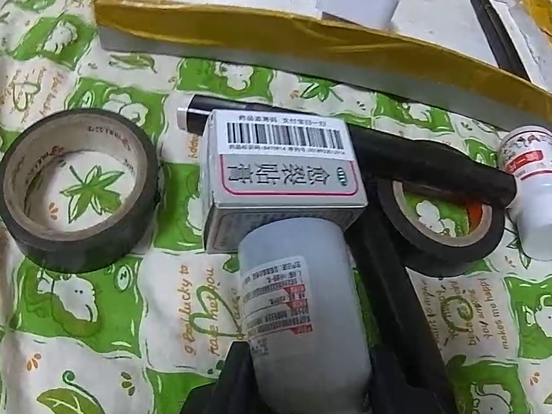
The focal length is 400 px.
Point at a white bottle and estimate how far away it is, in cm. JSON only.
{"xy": [299, 298], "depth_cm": 10.3}
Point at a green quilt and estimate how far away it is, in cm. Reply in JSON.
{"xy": [84, 347], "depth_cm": 10.2}
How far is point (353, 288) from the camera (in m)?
0.11
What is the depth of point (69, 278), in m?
0.11
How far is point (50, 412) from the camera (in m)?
0.09
